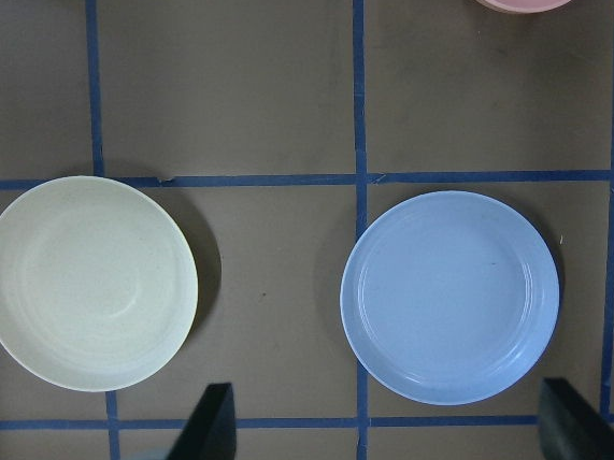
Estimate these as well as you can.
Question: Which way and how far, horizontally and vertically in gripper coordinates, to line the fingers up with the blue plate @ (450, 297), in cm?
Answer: 9 cm right, then 6 cm down

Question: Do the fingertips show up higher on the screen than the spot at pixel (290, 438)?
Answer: yes

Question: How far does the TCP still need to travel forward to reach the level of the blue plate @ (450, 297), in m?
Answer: 0.31 m

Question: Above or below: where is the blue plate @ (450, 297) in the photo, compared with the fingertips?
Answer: above

